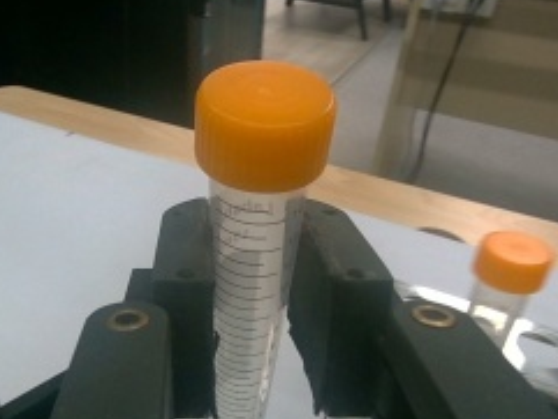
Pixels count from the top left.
The true width of the orange cap seen at (265, 100) is 1.8 cm.
The orange cap seen at (265, 100) has a depth from the camera of 6.6 cm.
